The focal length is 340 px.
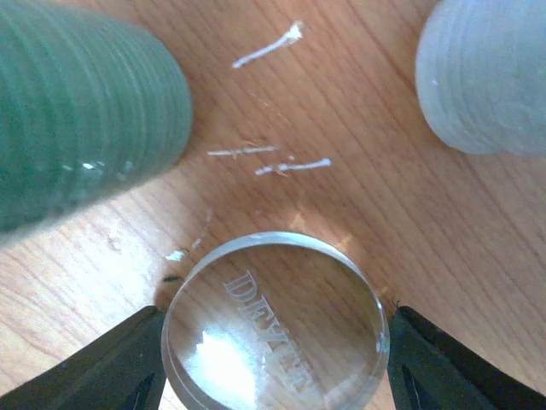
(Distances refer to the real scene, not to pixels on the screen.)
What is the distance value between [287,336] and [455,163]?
66 millimetres

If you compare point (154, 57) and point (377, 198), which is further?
point (377, 198)

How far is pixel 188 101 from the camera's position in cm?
7.6

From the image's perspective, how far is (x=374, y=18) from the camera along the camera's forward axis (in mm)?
79

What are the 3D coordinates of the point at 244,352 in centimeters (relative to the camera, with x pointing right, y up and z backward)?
(-0.8, -4.3, -9.6)

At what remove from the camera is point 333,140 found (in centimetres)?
8.5

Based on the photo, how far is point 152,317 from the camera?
3.25 inches

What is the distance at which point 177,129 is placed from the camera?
73 millimetres

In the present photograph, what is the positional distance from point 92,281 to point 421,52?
10.1 centimetres

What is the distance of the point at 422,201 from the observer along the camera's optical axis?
0.089 metres

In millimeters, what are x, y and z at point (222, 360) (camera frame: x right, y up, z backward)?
(-15, -45, -97)

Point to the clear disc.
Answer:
(275, 324)

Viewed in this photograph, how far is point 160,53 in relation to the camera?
0.236ft

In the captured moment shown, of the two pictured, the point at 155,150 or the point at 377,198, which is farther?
the point at 377,198

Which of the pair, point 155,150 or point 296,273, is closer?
point 155,150

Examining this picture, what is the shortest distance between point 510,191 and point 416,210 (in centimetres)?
2.6

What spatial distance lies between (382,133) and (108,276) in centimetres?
8.3

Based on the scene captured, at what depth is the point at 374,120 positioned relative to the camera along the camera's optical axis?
84 mm
